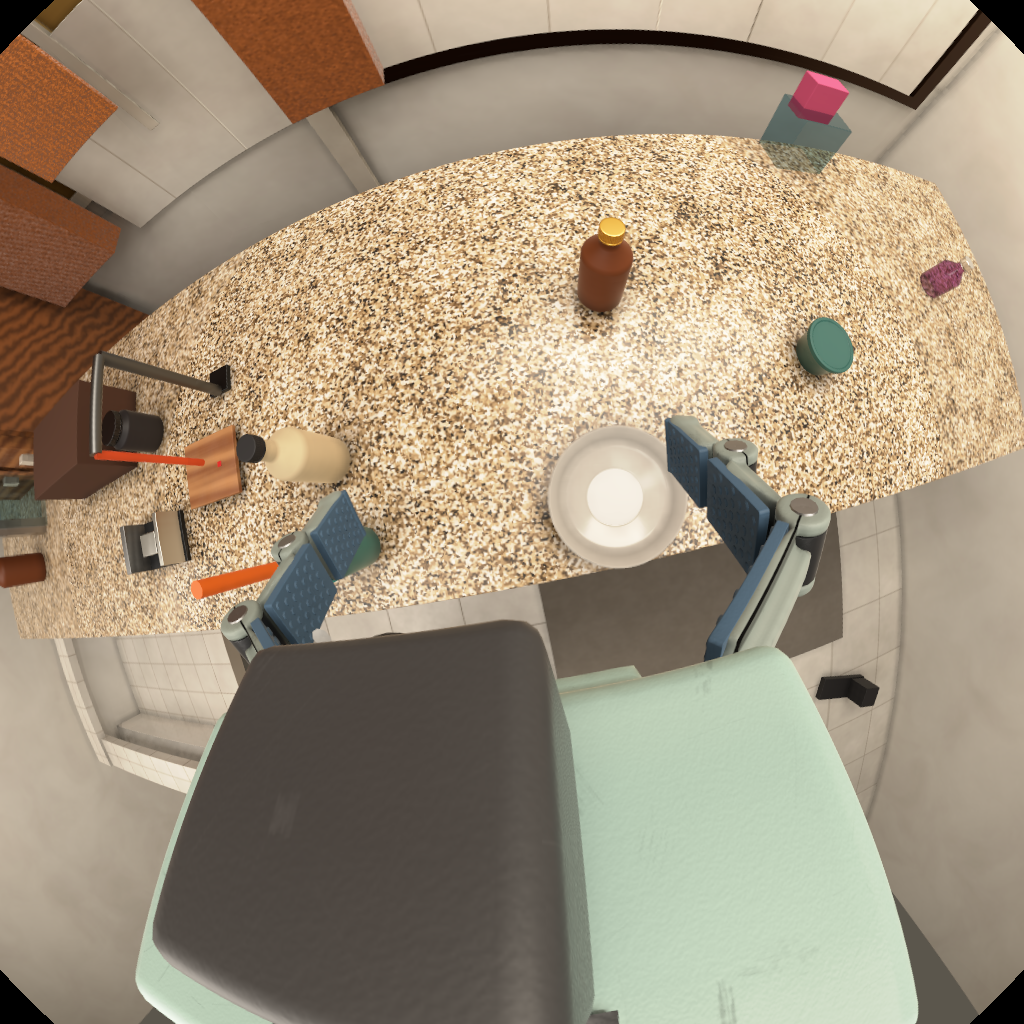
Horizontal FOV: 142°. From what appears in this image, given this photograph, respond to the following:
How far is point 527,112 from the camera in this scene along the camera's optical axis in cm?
72.6

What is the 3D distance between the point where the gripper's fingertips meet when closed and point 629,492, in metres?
0.401

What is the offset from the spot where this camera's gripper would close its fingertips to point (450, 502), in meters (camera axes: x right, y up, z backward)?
(-0.083, -0.001, -0.400)

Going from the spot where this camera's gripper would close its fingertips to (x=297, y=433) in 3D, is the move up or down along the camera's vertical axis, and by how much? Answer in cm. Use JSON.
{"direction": "up", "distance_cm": 8.3}

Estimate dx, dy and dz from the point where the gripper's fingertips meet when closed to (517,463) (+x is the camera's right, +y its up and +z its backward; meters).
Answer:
(0.011, 0.052, -0.388)

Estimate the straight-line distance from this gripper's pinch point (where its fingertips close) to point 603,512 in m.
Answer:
0.392

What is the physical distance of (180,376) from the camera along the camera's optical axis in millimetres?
492

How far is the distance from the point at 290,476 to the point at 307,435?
57mm

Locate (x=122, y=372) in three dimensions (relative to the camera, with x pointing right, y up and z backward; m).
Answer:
(-0.950, 0.340, -0.649)

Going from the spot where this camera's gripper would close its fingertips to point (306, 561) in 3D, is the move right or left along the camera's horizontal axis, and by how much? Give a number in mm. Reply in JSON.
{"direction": "left", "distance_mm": 70}

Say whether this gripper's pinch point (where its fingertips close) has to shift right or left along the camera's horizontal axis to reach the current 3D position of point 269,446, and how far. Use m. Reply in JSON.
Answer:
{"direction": "left", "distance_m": 0.277}

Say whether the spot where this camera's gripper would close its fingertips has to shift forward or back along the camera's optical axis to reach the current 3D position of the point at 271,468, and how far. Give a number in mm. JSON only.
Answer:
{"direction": "forward", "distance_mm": 277}

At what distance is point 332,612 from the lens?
23.56 inches

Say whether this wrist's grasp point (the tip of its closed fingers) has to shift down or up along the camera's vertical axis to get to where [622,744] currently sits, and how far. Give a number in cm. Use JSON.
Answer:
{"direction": "down", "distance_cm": 4.1}

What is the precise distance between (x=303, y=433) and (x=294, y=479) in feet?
0.194

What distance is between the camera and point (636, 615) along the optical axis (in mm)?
1418

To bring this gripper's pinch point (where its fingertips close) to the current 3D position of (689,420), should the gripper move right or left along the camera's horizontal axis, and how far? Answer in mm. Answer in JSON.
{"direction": "right", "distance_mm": 72}

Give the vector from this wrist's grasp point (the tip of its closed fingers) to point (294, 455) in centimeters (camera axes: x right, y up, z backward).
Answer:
(-26.1, 5.4, -28.0)

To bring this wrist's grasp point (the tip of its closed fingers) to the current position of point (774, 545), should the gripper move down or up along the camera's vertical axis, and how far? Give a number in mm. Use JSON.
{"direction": "down", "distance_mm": 22}

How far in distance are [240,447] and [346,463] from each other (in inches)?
7.49
